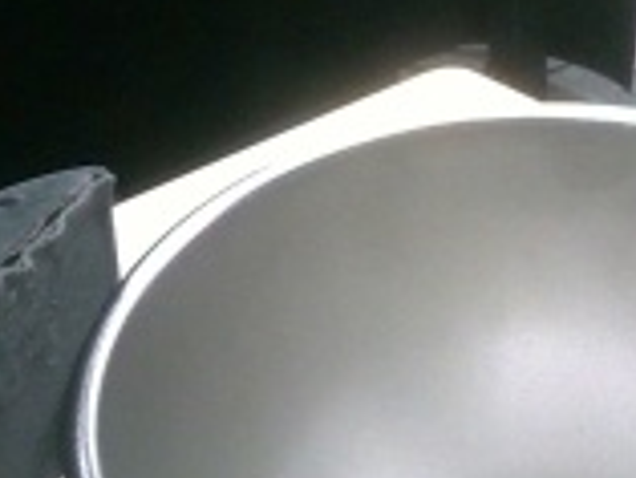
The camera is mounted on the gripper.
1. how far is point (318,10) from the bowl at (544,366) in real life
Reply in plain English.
approx 1.011 m
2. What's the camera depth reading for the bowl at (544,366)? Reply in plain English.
Maybe 0.123 m.
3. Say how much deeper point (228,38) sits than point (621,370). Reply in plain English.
Around 0.906 m deeper.
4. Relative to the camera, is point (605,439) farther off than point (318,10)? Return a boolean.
False
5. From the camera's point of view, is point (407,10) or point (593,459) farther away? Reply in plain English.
Point (407,10) lies farther out.
